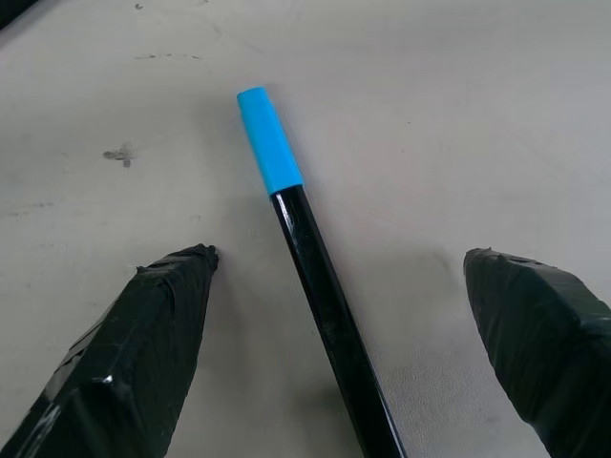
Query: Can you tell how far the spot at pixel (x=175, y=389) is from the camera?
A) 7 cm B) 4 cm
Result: A
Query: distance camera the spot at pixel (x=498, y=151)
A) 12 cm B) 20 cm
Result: A
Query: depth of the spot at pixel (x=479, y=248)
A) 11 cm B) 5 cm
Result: A
